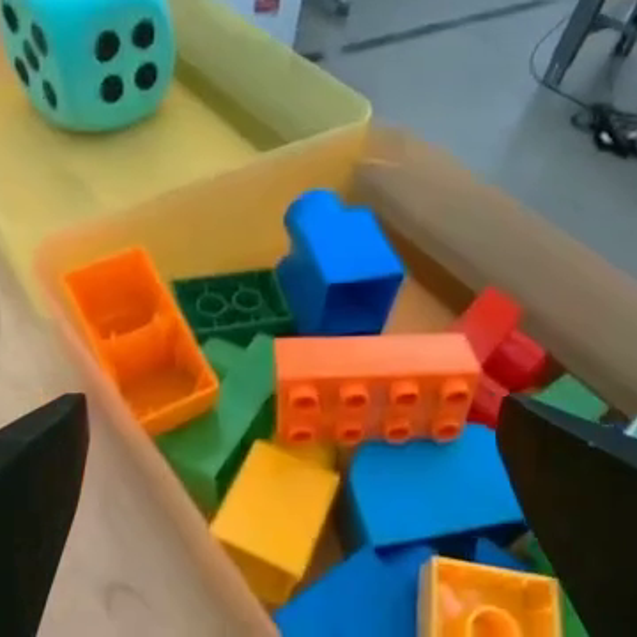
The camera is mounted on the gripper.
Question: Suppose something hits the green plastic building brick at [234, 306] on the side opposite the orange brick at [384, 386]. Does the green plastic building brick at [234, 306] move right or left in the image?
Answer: Right.

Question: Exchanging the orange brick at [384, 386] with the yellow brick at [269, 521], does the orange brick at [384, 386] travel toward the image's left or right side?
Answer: Left.

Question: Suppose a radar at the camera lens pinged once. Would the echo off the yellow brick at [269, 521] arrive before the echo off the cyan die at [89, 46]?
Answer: Yes.

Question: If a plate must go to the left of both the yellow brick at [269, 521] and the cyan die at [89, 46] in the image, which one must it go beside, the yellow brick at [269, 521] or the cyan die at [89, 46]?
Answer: The cyan die.

